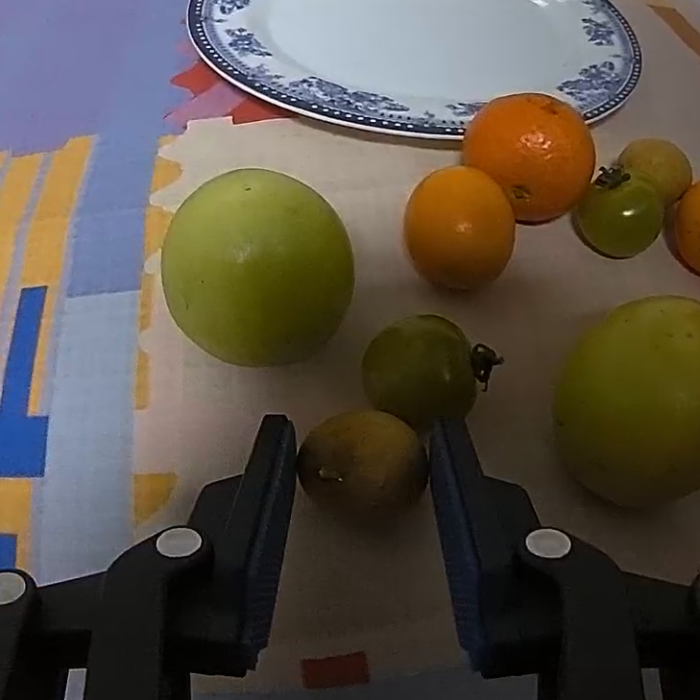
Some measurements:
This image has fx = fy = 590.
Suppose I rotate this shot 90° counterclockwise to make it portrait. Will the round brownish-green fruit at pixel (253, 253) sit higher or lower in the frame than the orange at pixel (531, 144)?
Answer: Lower.
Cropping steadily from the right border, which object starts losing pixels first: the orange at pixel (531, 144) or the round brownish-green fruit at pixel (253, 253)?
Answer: The orange.
